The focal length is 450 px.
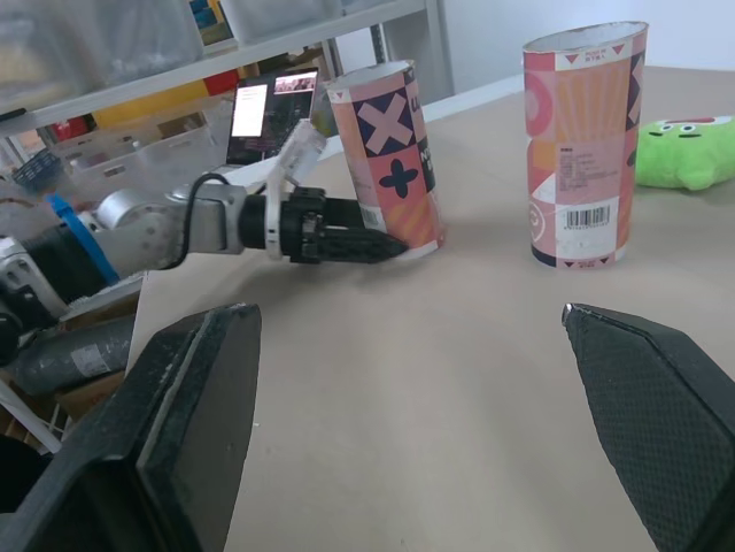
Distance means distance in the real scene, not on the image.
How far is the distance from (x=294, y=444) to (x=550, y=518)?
131mm

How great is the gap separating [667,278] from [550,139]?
11.4 centimetres

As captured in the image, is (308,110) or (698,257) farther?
(308,110)

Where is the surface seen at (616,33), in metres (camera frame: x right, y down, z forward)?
(0.147, -0.145, 0.265)

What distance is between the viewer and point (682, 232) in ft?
1.03

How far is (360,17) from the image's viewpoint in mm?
1025

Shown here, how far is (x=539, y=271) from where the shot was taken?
318 millimetres

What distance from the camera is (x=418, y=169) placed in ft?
1.11

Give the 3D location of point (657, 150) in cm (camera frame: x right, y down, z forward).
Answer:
(22.5, -10.0, 34.8)

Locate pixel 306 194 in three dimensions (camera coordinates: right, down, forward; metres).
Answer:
(-0.052, -0.068, 0.371)

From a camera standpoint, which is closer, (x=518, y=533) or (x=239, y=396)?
(x=239, y=396)

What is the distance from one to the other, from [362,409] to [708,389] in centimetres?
20.5

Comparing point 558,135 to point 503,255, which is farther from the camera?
point 503,255

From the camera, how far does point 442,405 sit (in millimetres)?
241

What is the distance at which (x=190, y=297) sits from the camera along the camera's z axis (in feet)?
1.35

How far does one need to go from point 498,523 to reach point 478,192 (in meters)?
0.33

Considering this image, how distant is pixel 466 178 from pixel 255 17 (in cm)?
80.2

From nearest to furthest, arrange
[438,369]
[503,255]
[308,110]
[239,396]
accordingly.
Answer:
[239,396] < [438,369] < [503,255] < [308,110]

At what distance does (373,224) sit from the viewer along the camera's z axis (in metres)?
0.37

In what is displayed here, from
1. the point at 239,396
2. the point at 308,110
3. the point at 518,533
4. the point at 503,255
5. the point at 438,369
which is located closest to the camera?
the point at 239,396

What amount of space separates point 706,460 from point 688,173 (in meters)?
0.35

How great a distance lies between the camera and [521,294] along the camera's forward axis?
0.989 ft

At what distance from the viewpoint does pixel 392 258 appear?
38.1cm
